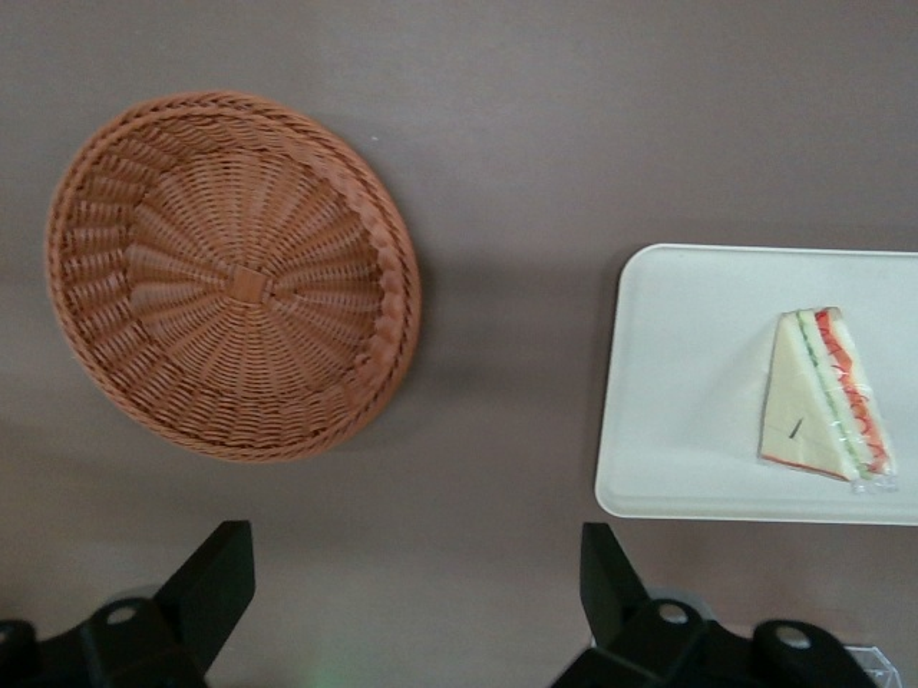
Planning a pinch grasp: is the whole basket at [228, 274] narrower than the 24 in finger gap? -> yes
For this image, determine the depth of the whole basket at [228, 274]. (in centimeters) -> roughly 46.8 cm
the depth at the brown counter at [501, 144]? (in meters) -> roughly 0.445 m
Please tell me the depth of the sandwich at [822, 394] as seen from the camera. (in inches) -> roughly 17.4 in
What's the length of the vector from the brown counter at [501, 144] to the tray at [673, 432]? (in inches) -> roughly 11.9 in
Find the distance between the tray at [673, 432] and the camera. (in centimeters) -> roughly 52.0 cm
